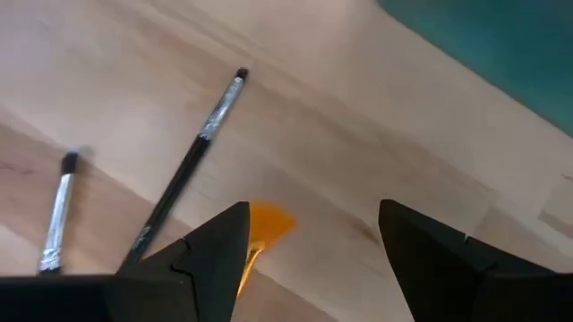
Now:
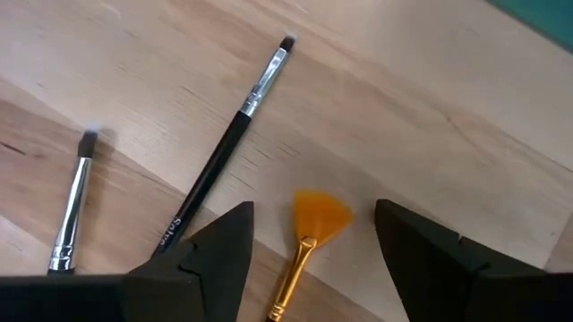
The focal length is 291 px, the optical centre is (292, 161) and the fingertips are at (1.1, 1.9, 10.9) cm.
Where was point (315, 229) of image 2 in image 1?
[263, 234]
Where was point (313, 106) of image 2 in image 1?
[264, 128]
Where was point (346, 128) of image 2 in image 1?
[292, 147]
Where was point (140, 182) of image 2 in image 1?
[114, 194]
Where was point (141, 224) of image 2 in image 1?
[116, 230]
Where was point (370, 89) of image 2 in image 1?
[315, 115]
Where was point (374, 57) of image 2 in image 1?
[321, 87]
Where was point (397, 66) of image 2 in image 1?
[339, 95]
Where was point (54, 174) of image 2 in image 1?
[41, 187]
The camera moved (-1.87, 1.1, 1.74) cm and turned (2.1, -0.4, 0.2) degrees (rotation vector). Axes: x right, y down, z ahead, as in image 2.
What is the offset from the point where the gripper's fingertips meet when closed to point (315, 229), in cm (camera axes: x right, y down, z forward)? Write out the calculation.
Match in image 1: (263, 234)
Lens distortion: small
Without the rotation = (263, 234) rotated by (-2.1, 0.4, -0.2) degrees = (265, 245)
Disparity in x = 265 − 315 = -50 px
Pixels from centre = 265 − 292 = -27 px
Depth = (focal length × move right − pixels from centre × move ahead) / disparity = (291 × (-1.87) − (-27) × 1.74) / (-50) = (-544.17 − (-46.98)) / (-50) = -497.19 / (-50) = 9.9 cm
Right of the camera = (x − centre x) × depth / focal length = (315 − 292) × 9.9 / 291 = 0.8 cm
Down from the camera = (y − centre y) × depth / focal length = (229 − 161) × 9.9 / 291 = 2.3 cm
From the fingertips = (right, down, depth) − fingertips = (0.8, 2.3, 9.9) − (1.1, 1.9, 10.9) = (-0.3, 0.4, -1.0) cm
Between the fingers? yes
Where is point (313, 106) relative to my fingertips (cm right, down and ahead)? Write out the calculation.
Match in image 1: (264, 128)
Lens distortion: small
Without the rotation = (264, 128) rotated by (-2.1, 0.4, -0.2) degrees = (266, 139)
Disparity in x = 266 − 313 = -47 px
Pixels from centre = 266 − 292 = -26 px
Depth = (focal length × move right − pixels from centre × move ahead) / disparity = (291 × (-1.87) − (-26) × 1.74) / (-47) = (-544.17 − (-45.24)) / (-47) = -498.93 / (-47) = 10.6 cm
Right of the camera = (x − centre x) × depth / focal length = (313 − 292) × 10.6 / 291 = 0.8 cm
Down from the camera = (y − centre y) × depth / focal length = (106 − 161) × 10.6 / 291 = -2.0 cm
From the fingertips = (right, down, depth) − fingertips = (0.8, -2.0, 10.6) − (1.1, 1.9, 10.9) = (-0.3, -3.9, -0.3) cm
Between the fingers? no
